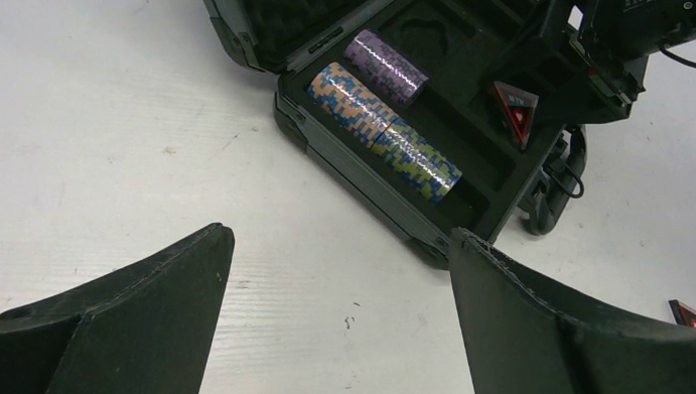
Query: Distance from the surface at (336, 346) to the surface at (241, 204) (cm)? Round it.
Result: My estimate is 13 cm.
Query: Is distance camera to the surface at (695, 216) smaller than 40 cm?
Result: No
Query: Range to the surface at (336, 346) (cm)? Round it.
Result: Approximately 32 cm.
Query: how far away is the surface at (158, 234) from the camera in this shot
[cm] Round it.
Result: The depth is 32 cm.
